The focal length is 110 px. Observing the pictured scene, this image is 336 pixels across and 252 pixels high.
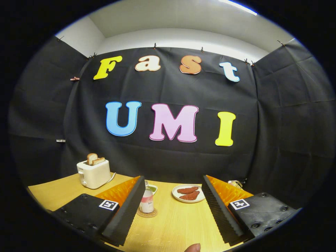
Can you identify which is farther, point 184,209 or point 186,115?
point 186,115

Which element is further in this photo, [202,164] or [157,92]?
[157,92]

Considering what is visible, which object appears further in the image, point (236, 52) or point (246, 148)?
point (236, 52)

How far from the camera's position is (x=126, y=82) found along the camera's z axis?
913 millimetres

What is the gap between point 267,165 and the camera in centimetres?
58.0

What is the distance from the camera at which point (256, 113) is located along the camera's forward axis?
0.784m

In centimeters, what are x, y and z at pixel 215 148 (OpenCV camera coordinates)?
(35.3, 19.4, 78.5)

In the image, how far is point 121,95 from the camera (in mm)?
903

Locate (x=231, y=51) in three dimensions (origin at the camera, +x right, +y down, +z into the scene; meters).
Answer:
(0.743, -1.059, 0.943)

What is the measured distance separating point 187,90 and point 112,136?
2.420ft

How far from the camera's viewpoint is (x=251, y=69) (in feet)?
2.784

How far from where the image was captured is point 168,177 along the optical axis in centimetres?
79.2

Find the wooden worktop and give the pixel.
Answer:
[176,224]

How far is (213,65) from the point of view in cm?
88.2

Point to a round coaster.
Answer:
(147, 214)

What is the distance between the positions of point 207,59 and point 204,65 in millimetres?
125

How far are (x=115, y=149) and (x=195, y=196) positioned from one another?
711 millimetres

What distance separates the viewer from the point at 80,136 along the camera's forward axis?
2.984 feet

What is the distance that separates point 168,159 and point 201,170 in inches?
10.45
